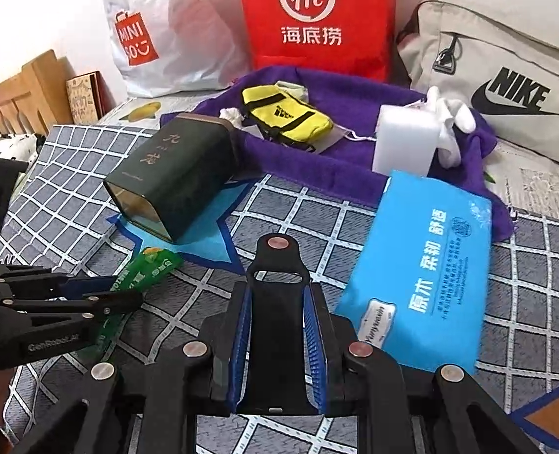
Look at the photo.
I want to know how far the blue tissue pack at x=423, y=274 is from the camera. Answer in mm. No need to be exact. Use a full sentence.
The range from the camera to the blue tissue pack at x=423, y=274 is 158mm.

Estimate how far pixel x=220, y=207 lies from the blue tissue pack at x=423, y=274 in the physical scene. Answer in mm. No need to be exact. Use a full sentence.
The distance of the blue tissue pack at x=423, y=274 from pixel x=220, y=207 is about 202mm.

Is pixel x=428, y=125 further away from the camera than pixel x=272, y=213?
No.

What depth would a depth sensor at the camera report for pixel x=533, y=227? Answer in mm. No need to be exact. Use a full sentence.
Pixel x=533, y=227 sits 221mm from the camera.

